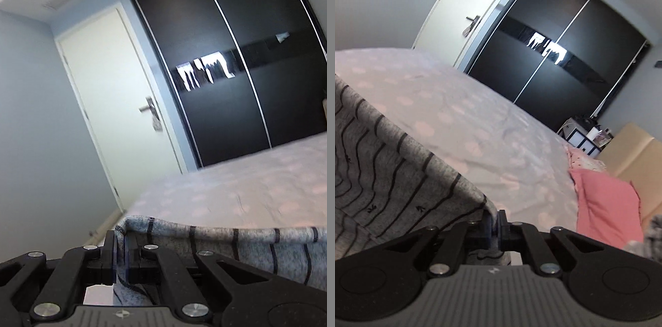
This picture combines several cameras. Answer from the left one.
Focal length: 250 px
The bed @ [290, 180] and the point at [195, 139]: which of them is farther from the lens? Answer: point at [195, 139]
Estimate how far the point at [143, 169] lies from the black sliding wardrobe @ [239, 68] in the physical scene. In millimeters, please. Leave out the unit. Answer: 1404
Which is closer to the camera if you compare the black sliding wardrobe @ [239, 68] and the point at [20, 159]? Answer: point at [20, 159]
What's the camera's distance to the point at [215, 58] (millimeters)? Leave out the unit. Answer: 2239
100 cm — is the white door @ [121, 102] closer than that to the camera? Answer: Nope
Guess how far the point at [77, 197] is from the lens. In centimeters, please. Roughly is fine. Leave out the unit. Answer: 209
